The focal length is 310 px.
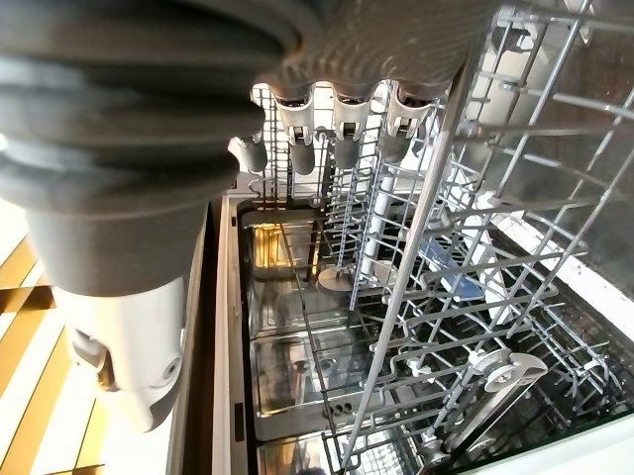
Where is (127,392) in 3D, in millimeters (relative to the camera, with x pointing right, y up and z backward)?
(-43, -34, -77)

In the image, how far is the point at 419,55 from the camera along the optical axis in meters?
0.073

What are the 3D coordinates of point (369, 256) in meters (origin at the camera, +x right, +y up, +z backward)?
(0.079, -0.005, -0.368)

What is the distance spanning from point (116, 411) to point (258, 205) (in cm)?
44.8

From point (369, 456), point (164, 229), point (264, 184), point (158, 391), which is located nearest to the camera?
point (164, 229)

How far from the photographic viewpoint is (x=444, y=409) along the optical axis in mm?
233

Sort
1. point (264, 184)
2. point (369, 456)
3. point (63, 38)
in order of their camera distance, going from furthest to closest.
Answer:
point (264, 184) > point (369, 456) > point (63, 38)

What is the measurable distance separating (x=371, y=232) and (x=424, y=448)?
0.208 metres

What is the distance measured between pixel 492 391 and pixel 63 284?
21.5 cm

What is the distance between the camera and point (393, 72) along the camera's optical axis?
7.7 cm

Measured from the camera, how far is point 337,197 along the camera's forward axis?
492 millimetres

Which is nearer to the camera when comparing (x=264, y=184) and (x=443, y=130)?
(x=443, y=130)

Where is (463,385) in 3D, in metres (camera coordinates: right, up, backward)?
(0.108, -0.089, -0.211)

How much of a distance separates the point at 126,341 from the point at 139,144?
44mm

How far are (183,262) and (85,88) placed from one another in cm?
3.5

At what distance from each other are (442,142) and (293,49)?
0.052 metres

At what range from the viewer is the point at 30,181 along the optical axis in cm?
4.7

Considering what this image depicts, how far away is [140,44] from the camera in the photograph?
42 mm

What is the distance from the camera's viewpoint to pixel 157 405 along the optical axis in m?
0.089

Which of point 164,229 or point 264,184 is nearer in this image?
point 164,229

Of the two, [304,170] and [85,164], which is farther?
[304,170]

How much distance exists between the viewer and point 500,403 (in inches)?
7.91

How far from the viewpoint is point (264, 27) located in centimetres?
5.4
